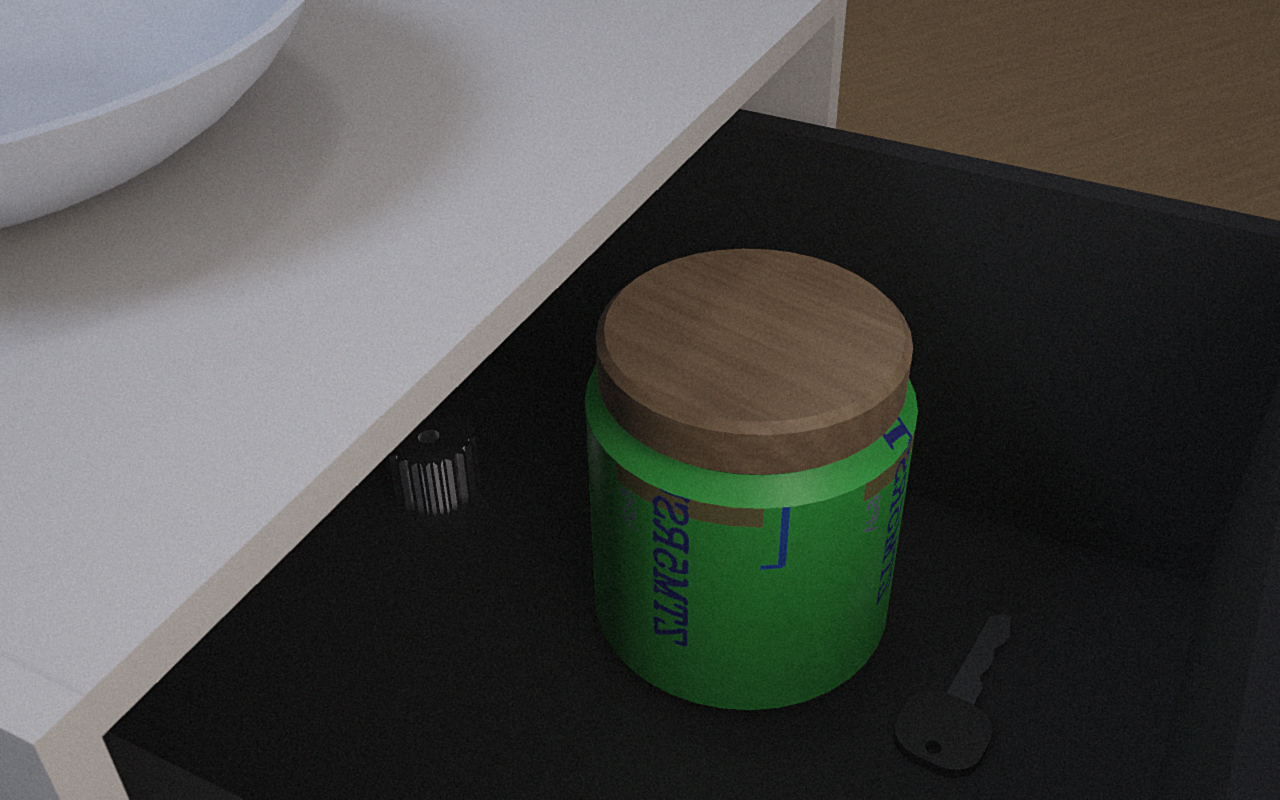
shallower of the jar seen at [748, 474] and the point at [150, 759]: the point at [150, 759]
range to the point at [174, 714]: 330mm
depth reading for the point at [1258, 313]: 308mm
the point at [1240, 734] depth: 188mm
